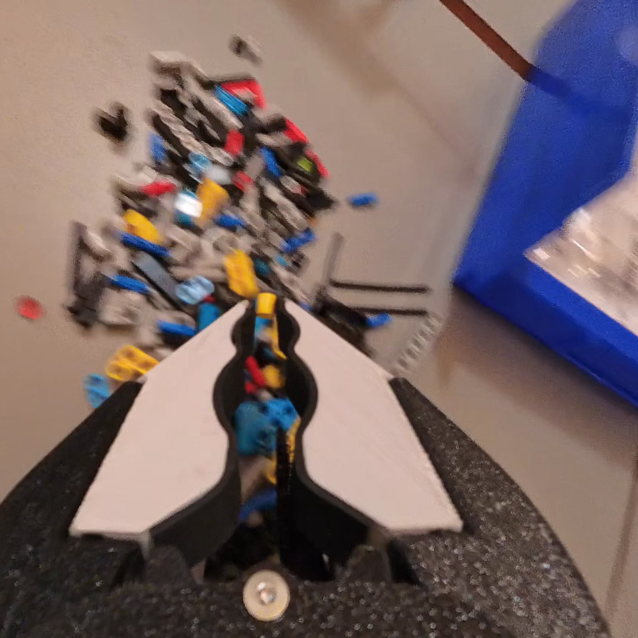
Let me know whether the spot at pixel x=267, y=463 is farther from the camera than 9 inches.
no
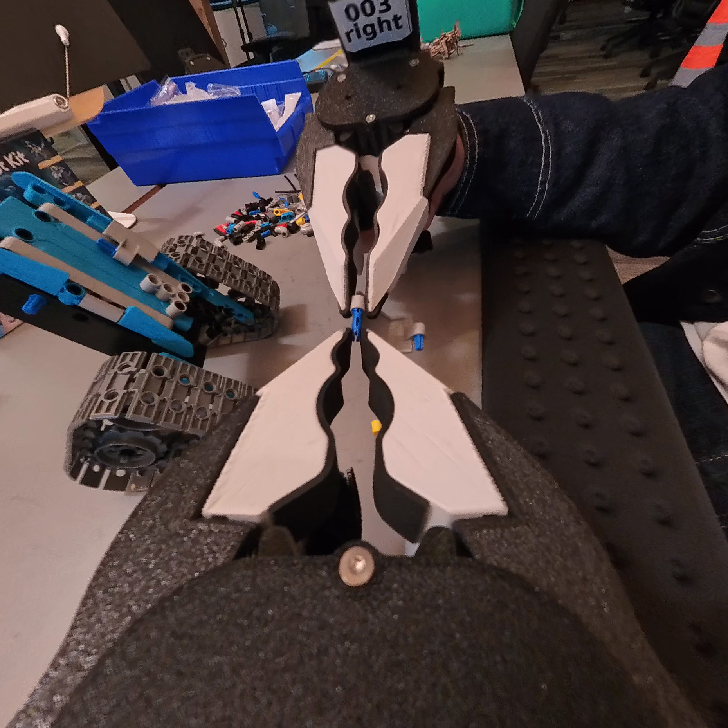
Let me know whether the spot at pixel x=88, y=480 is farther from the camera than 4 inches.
yes
